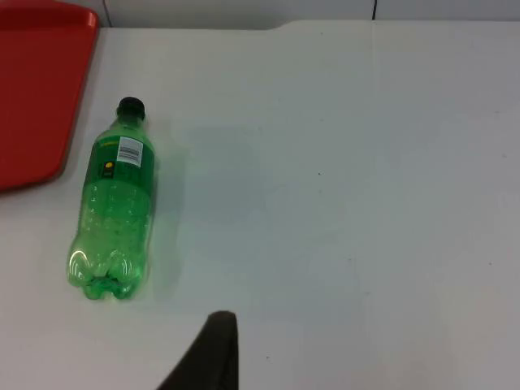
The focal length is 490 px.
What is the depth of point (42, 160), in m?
0.560
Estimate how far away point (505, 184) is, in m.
0.514
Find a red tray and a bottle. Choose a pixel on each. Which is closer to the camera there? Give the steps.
Red tray: at (47, 36), depth ≈ 72.3 cm
Bottle: at (109, 248), depth ≈ 42.4 cm
Comparison: 42.4 < 72.3
Closer to the camera: bottle
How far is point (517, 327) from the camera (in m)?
0.413
